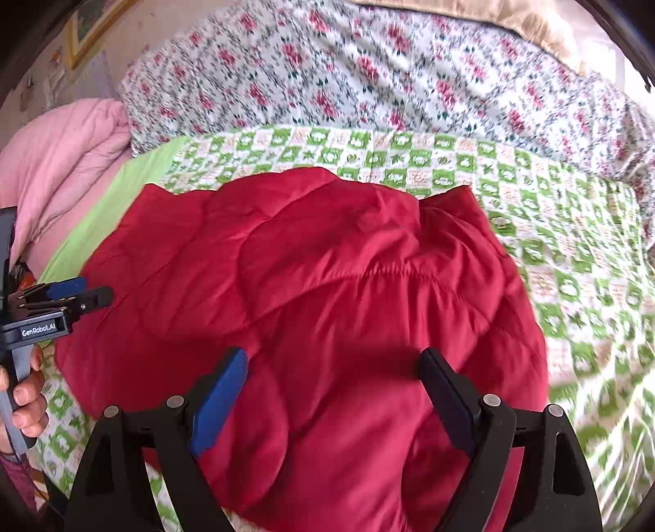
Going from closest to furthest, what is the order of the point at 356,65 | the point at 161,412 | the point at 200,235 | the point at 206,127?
the point at 161,412
the point at 200,235
the point at 356,65
the point at 206,127

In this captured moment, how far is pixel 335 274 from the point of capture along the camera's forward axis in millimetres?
150

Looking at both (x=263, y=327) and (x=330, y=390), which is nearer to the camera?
(x=330, y=390)

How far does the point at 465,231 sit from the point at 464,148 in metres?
0.300

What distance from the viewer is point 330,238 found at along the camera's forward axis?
0.551 feet

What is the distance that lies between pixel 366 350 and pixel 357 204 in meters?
0.123

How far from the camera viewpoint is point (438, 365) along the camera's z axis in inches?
3.61

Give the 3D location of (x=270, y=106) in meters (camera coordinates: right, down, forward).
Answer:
(-0.128, -0.361, 0.420)

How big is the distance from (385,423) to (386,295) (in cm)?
7.0

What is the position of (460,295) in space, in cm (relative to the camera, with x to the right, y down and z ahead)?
(7.9, 0.9, 14.0)

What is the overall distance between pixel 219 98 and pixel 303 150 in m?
0.256

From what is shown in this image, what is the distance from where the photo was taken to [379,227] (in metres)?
0.169

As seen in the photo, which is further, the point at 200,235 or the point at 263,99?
the point at 263,99

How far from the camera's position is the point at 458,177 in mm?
345

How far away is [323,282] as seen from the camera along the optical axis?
0.487ft

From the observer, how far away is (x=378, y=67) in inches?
12.54

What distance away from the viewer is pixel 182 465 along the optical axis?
0.043 meters

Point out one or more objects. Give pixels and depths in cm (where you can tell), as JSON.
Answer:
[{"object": "green chequered blanket", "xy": [573, 245]}, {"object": "floral sheet", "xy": [368, 73], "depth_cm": 33.1}, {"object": "pink quilt", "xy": [61, 163]}, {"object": "red padded jacket", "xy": [327, 266], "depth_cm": 15.3}]
